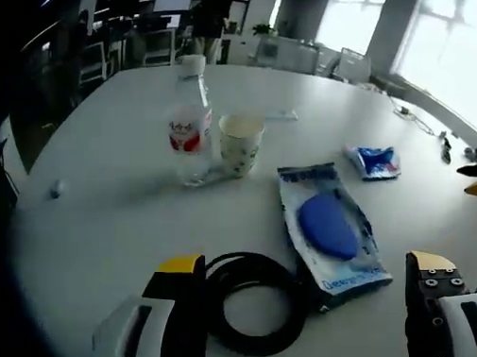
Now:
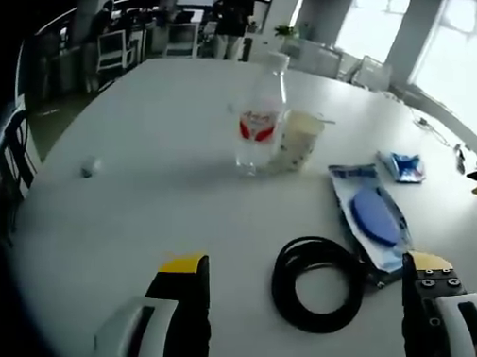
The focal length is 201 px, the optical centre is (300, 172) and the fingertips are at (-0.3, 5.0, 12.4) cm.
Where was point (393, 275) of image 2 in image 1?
[342, 296]
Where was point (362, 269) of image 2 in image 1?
[304, 288]
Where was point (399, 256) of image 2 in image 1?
[358, 269]
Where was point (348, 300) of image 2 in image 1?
[288, 321]
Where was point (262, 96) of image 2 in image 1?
[179, 105]
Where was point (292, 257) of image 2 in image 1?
[222, 274]
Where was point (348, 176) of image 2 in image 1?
[300, 178]
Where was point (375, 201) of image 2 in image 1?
[331, 206]
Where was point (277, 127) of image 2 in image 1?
[205, 135]
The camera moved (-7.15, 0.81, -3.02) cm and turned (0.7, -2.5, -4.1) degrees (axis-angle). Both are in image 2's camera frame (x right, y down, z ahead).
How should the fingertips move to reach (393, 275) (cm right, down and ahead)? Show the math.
In image 1: (342, 296)
Lens distortion: too large to triangulate
Depth by eye ≈ 20.7 cm
Right of the camera ≈ 11.6 cm
Down from the camera ≈ 12.8 cm
From the fingertips = (right, down, depth) - fingertips = (11.6, 12.8, 20.7) - (-0.3, 5.0, 12.4) = (11.9, 7.8, 8.3) cm
Between the fingers? no
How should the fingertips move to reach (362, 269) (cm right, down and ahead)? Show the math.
In image 1: (304, 288)
Lens distortion: too large to triangulate
Depth by eye ≈ 20.8 cm
Right of the camera ≈ 7.2 cm
Down from the camera ≈ 11.4 cm
From the fingertips = (right, down, depth) - fingertips = (7.2, 11.4, 20.8) - (-0.3, 5.0, 12.4) = (7.5, 6.4, 8.4) cm
Between the fingers? no
